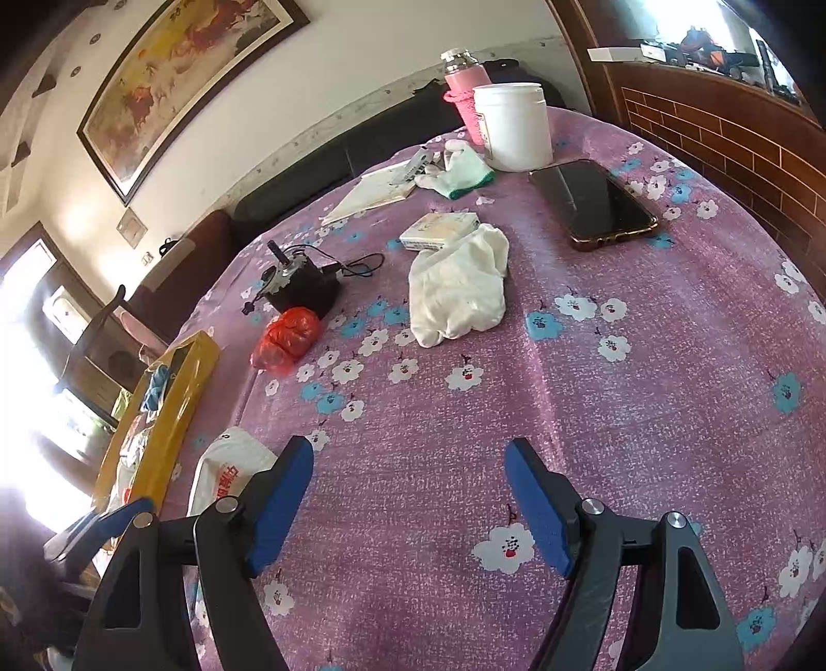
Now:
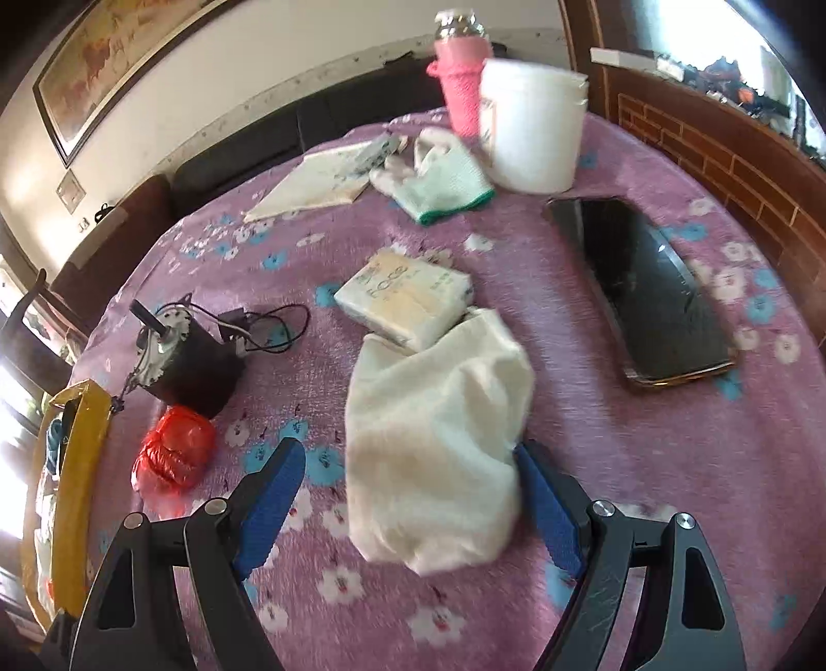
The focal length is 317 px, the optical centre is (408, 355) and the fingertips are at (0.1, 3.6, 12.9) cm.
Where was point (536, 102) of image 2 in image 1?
[509, 109]
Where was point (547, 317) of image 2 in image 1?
[525, 225]
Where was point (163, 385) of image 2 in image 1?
[285, 296]
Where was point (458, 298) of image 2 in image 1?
[470, 223]
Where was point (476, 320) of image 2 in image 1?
[478, 227]
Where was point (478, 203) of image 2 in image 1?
[485, 181]
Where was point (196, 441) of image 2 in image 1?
[309, 324]
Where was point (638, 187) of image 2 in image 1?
[595, 149]
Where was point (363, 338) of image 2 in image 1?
[418, 254]
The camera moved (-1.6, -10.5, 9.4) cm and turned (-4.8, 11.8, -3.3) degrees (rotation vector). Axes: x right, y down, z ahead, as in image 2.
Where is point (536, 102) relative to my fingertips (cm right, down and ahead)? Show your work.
In image 1: (509, 109)
Lens distortion: too large to triangulate
Estimated depth: about 15.3 cm
Right of the camera: about 8.8 cm
Down from the camera: about -17.5 cm
From the fingertips = (right, down, depth) - fingertips = (8.8, -17.5, 15.3) - (0.1, 3.6, 12.9) = (8.7, -21.1, 2.4) cm
Between the fingers? no
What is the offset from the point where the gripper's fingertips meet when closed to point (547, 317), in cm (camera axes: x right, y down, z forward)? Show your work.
In image 1: (525, 225)
Lens distortion: too large to triangulate
Estimated depth: about 15.2 cm
Right of the camera: about 7.2 cm
Down from the camera: about -2.0 cm
From the fingertips = (right, down, depth) - fingertips = (7.2, -2.0, 15.2) - (0.1, 3.6, 12.9) = (7.1, -5.6, 2.3) cm
Between the fingers? no
